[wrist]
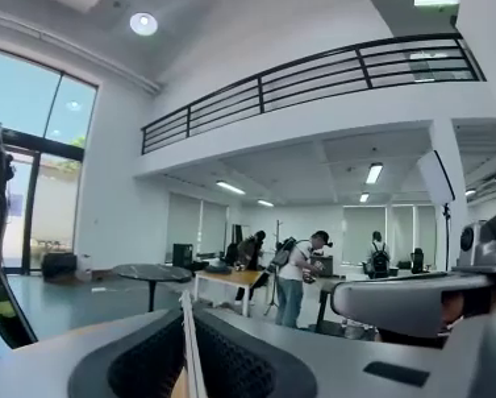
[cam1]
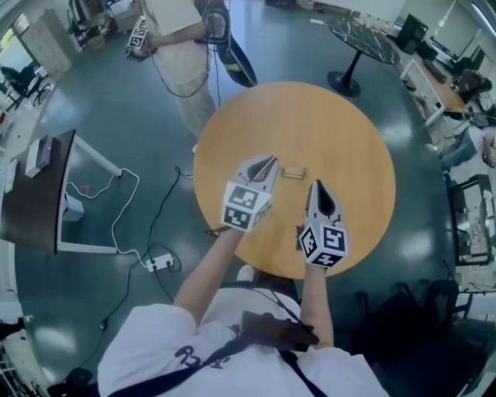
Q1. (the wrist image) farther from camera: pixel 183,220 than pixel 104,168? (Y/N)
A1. Y

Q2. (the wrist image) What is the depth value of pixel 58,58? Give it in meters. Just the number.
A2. 2.36

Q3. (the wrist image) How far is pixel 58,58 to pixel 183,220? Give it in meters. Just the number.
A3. 4.92

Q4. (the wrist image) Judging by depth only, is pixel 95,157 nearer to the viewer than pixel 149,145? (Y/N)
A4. Y

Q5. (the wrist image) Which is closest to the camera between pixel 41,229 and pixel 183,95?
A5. pixel 41,229

